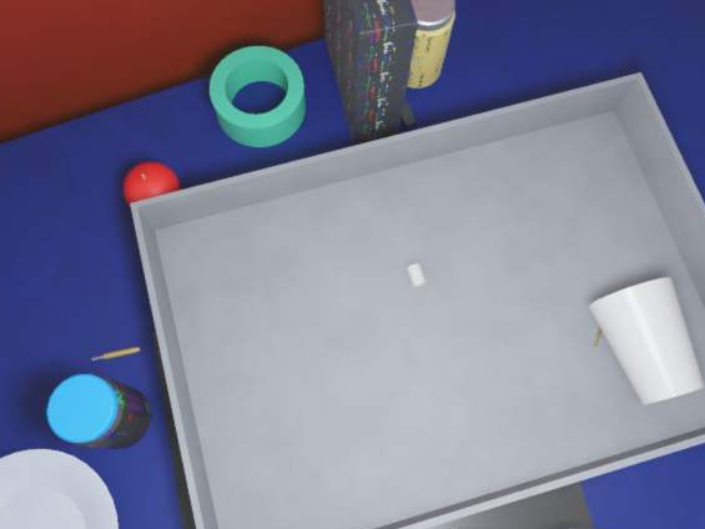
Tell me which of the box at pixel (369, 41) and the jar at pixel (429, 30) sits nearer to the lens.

the box

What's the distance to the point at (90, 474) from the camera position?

69.3 cm

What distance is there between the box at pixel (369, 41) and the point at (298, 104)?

18.3 cm

